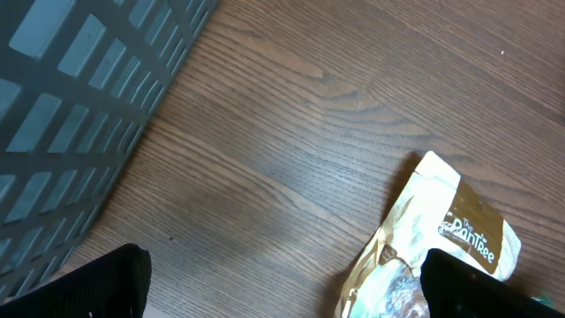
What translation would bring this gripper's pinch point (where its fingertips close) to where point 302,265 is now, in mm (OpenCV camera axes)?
(19, 72, 192)

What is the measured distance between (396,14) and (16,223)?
0.355 meters

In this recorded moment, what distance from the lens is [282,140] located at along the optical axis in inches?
11.32

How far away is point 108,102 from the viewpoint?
0.172 meters

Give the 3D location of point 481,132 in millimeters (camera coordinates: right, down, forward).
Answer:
(214, -30, 307)

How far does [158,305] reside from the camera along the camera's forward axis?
273 mm

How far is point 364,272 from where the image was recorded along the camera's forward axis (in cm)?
27.0

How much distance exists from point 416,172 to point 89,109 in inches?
10.40

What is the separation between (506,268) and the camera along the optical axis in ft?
0.891

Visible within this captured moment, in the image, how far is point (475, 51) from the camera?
0.309 m

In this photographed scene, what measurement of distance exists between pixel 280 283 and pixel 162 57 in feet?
0.750

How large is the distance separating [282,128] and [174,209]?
131mm

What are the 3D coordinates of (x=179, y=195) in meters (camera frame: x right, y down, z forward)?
(-0.101, 0.035, 0.277)

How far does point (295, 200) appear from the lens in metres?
0.288

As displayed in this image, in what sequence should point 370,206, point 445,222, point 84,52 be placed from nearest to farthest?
point 84,52 < point 445,222 < point 370,206

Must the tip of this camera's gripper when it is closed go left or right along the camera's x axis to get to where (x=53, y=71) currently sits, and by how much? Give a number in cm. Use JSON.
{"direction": "left", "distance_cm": 9.5}

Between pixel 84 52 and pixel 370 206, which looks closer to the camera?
pixel 84 52

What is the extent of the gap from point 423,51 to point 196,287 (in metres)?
0.335

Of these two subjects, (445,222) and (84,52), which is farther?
(445,222)

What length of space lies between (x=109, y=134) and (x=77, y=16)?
0.098 m

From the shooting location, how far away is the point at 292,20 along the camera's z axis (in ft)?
0.956

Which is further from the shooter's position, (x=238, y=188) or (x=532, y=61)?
(x=532, y=61)

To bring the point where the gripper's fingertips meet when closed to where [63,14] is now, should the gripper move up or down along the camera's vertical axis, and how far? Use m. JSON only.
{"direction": "up", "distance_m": 0.089}

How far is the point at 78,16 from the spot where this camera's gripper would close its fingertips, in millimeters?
125

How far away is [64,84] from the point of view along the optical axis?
0.419 ft

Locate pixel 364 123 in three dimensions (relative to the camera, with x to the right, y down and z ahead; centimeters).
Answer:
(8.3, -3.8, 29.6)

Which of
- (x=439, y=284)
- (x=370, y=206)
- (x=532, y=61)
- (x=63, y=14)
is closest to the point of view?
(x=439, y=284)
